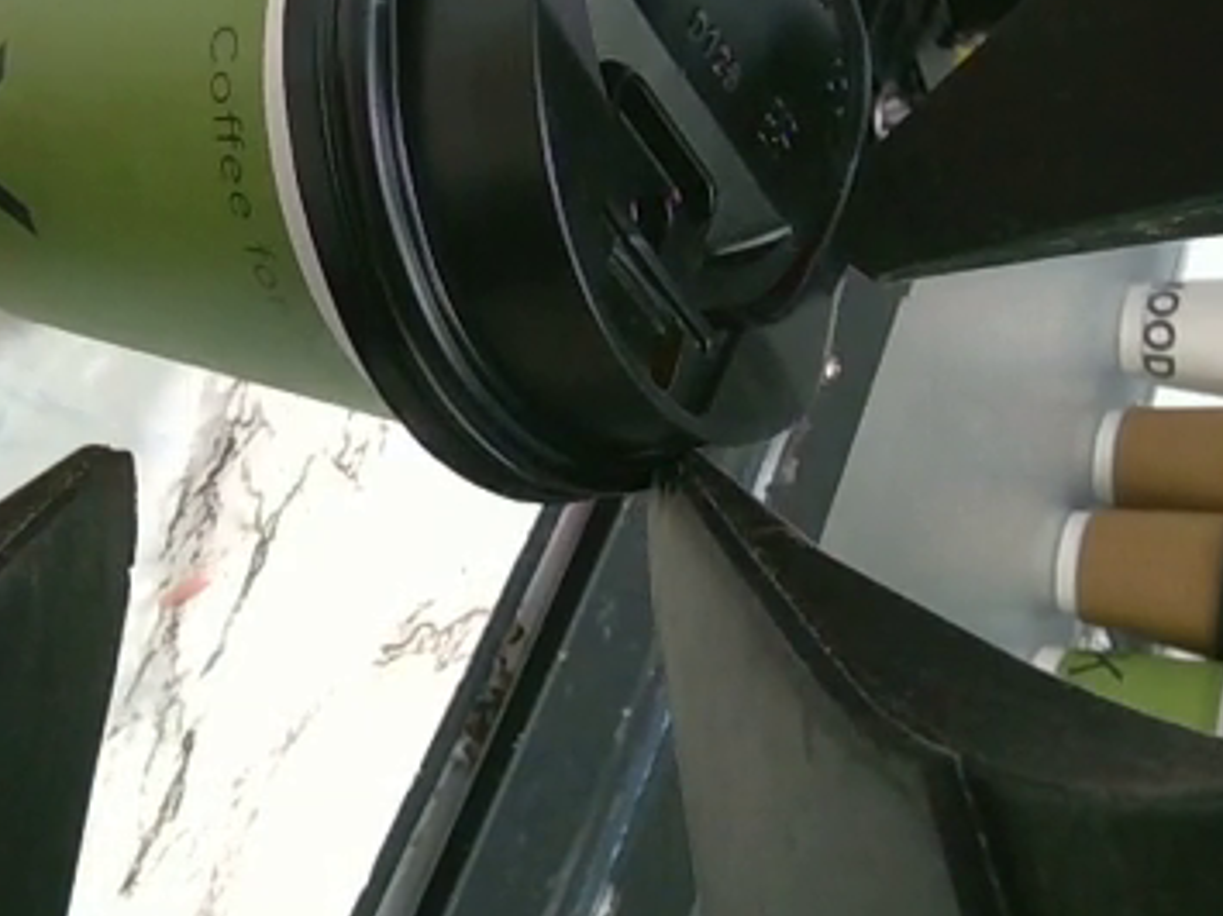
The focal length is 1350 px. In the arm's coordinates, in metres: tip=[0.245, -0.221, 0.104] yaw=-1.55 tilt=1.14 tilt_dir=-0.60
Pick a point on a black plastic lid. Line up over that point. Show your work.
Black plastic lid: pixel (577, 39)
Spot straight below the gripper: (385, 482)
Error right in the picture ≈ -0.010 m (measured in the arm's xy plane; from this camera angle, the point appears right of the landing spot)
Error up in the picture ≈ 0.044 m
Picture right, in the arm's axes = (cos(yaw), sin(yaw)) = (cos(-1.55), sin(-1.55)) = (0.021, -1.000)
Picture up, in the arm's axes = (-sin(yaw), cos(yaw)) = (1.000, 0.021)
Move = error right × picture right + error up × picture up = -0.010 × (0.021, -1.000) + 0.044 × (1.000, 0.021) = (0.044, 0.011) m
Target = tip + move = (0.245, -0.221) + (0.044, 0.011) = (0.289, -0.210) m
Length of the move = √(0.044² + 0.011²) = 0.045 m
Already lined up (within 0.02 m)? 0.045 ≥ 0.02, so no
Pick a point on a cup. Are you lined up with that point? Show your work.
Cup: pixel (370, 91)
Spot straight below the gripper: (385, 482)
Error right in the picture ≈ -0.024 m
Error up in the picture ≈ 0.039 m
Picture right, in the arm's axes = (cos(yaw), sin(yaw)) = (cos(-1.55), sin(-1.55)) = (0.021, -1.000)
Picture up, in the arm's axes = (-sin(yaw), cos(yaw)) = (1.000, 0.021)
Move = error right × picture right + error up × picture up = -0.024 × (0.021, -1.000) + 0.039 × (1.000, 0.021) = (0.038, 0.025) m
Target = tip + move = (0.245, -0.221) + (0.038, 0.025) = (0.283, -0.196) m
Length of the move = √(0.038² + 0.025²) = 0.045 m
Lined up (within 0.02 m)? 0.045 ≥ 0.02, so no
